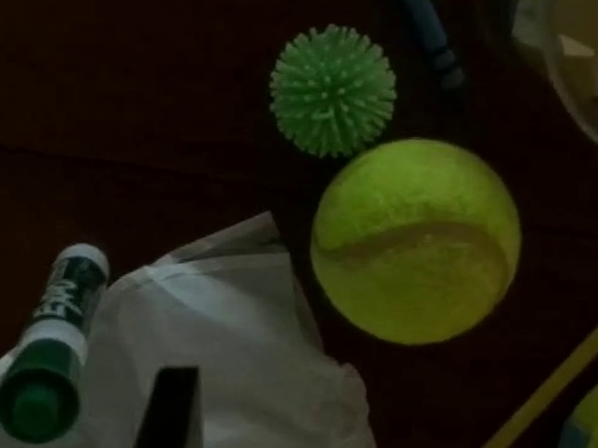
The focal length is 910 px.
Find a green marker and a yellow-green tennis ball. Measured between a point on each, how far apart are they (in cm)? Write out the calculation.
Green marker: at (40, 389), depth ~ 19.5 cm
Yellow-green tennis ball: at (418, 219), depth ~ 25.7 cm
Gap in the image plane ~ 9.9 cm
Depth gap = 25.7 - 19.5 = 6.2 cm
Distance = sqrt(gap in the image plane**2 + depth gap**2) = sqrt(9.9**2 + 6.2**2) = 11.7 cm
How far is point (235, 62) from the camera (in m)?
0.294
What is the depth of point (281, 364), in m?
0.303
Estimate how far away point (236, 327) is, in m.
0.301
